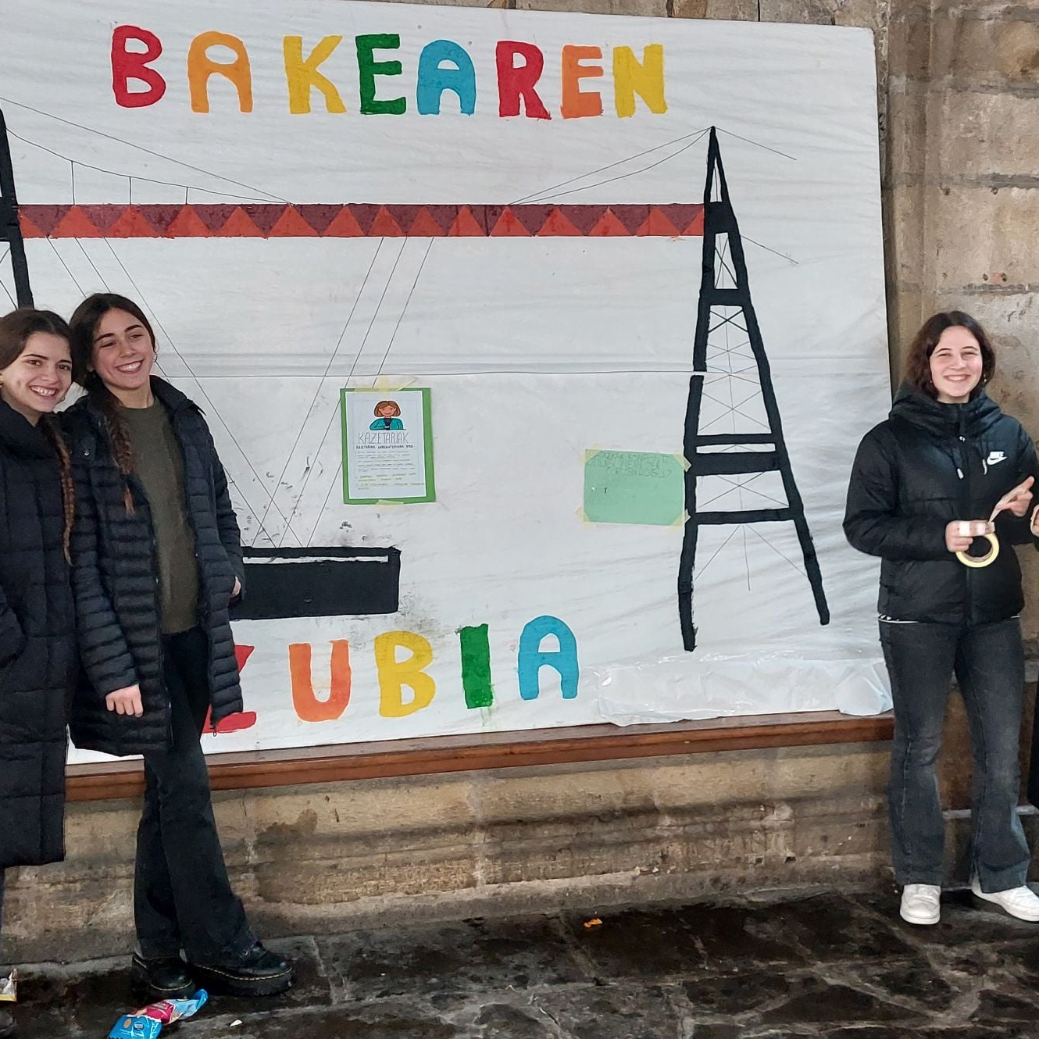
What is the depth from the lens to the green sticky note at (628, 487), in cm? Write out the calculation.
Edges: (583, 487), (685, 487)
Real size across the line of sight ≈ 29.2 cm
Size in the image = 685 - 583 = 102 px
Focal length ≈ 1440 px
Depth = focal length × real size / size in the image = 1440 × 29.2 / 102 = 412.2 cm
